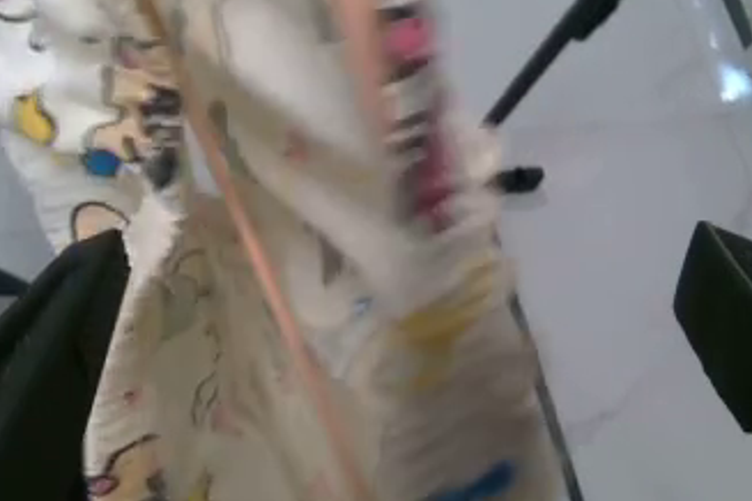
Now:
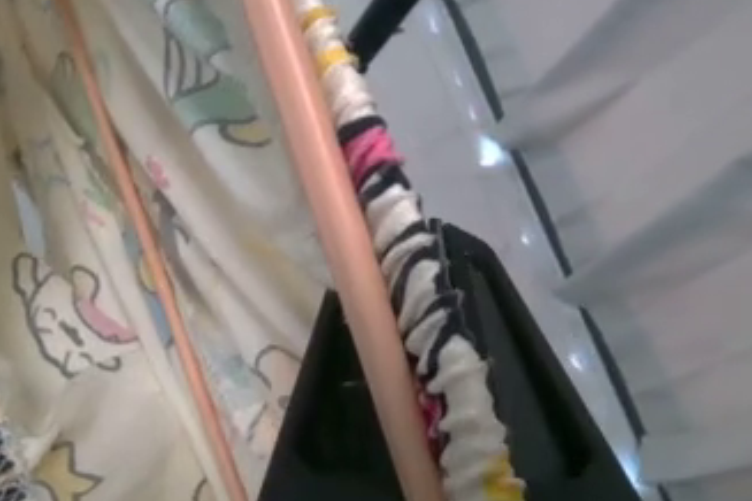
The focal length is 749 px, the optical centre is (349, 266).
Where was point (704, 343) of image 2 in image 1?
out of view
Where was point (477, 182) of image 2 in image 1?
[716, 120]
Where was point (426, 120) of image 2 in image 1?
[661, 50]
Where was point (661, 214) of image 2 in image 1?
out of view
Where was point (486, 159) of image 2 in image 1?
[728, 92]
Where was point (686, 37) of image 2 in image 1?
out of view
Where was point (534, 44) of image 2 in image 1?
out of view
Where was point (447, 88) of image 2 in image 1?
[686, 12]
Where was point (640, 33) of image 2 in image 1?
out of view
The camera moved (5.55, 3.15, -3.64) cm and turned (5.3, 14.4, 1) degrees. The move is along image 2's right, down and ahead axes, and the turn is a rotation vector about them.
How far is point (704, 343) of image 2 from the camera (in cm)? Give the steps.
Match in image 1: out of view, so can't triangulate
Estimated depth ≈ 144.7 cm
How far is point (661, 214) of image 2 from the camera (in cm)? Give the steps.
Match in image 1: out of view, so can't triangulate
Estimated depth ≈ 143.7 cm
